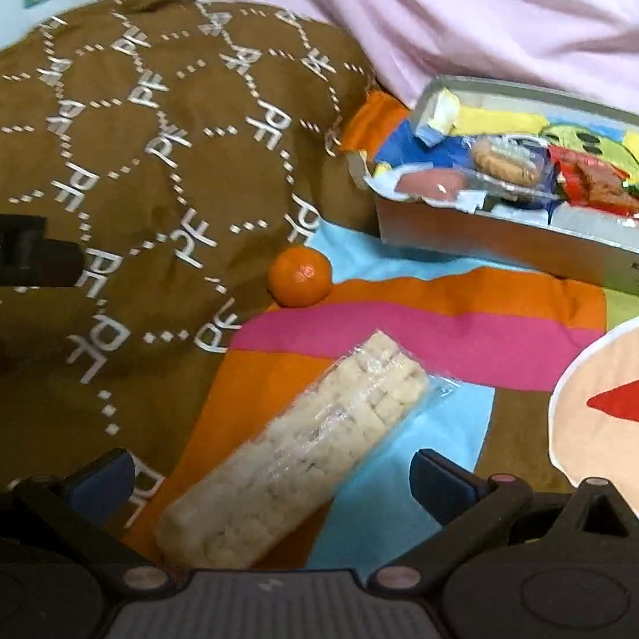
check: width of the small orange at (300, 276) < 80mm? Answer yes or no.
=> yes
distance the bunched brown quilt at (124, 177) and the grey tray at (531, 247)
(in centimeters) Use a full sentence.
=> The distance of the bunched brown quilt at (124, 177) from the grey tray at (531, 247) is about 25cm.
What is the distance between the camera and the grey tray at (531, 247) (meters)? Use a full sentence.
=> The camera is separated from the grey tray at (531, 247) by 0.20m.
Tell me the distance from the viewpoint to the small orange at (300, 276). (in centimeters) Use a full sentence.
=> The small orange at (300, 276) lies at roughly 24cm from the camera.
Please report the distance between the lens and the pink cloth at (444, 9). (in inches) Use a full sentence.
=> The estimated depth of the pink cloth at (444, 9) from the camera is 12in.
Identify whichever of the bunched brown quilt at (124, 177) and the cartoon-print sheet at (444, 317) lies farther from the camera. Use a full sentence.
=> Of the bunched brown quilt at (124, 177) and the cartoon-print sheet at (444, 317), the more distant from the viewpoint is the bunched brown quilt.
